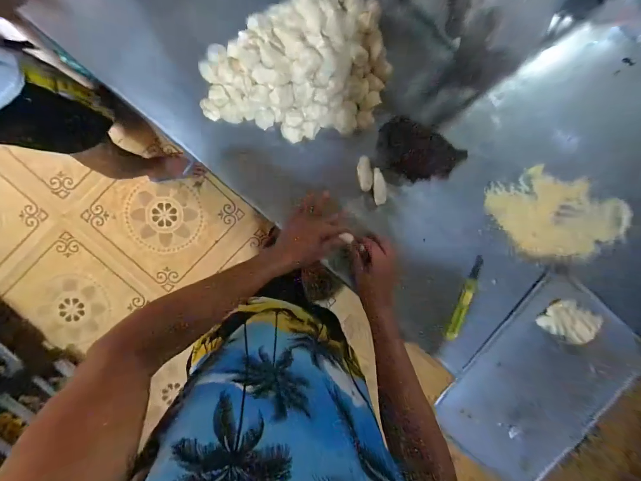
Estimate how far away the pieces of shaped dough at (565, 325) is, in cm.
65.1
